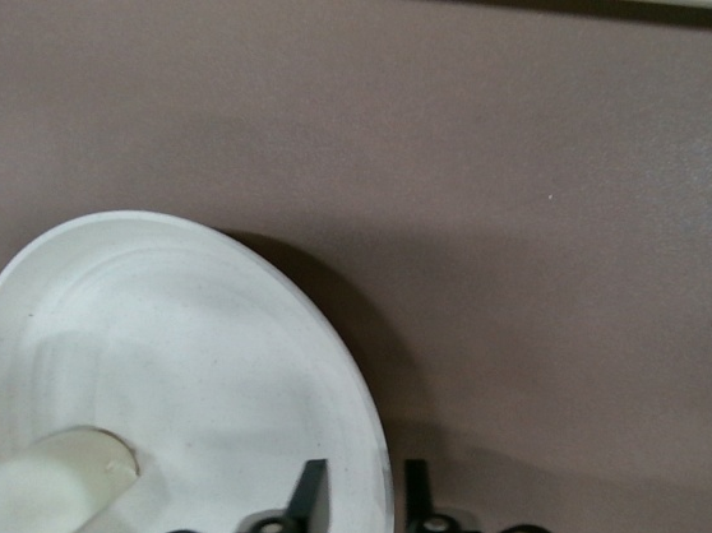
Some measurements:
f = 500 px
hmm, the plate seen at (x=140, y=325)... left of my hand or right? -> With the gripper as reference, the plate seen at (x=140, y=325) sits to the left.
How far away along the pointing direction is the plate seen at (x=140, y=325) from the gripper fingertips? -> Moving straight along its axis, the tool tip reaches the level of the plate seen at (x=140, y=325) after 0.04m.
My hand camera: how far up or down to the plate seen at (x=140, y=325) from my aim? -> On the wrist cam picture, the plate seen at (x=140, y=325) is away from where the fingers aim, vertically, by 0.05m up.
